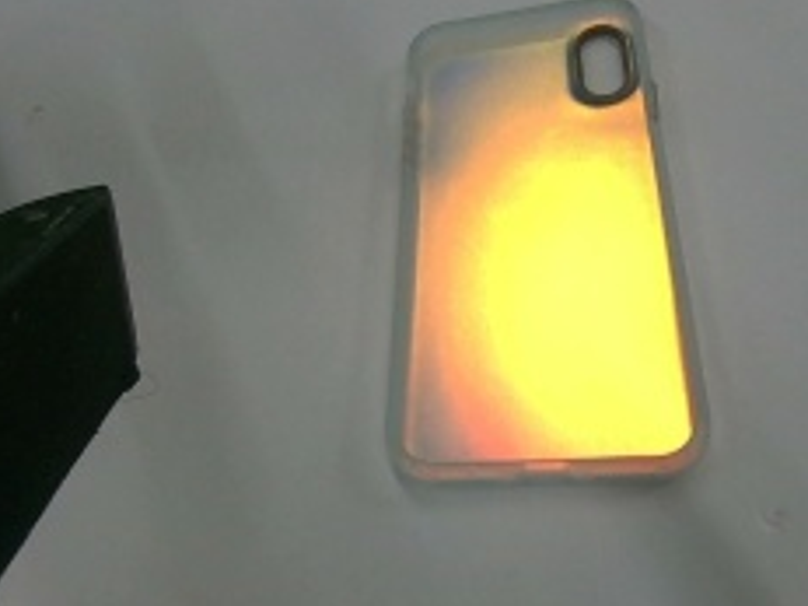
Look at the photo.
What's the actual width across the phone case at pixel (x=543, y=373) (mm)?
73mm
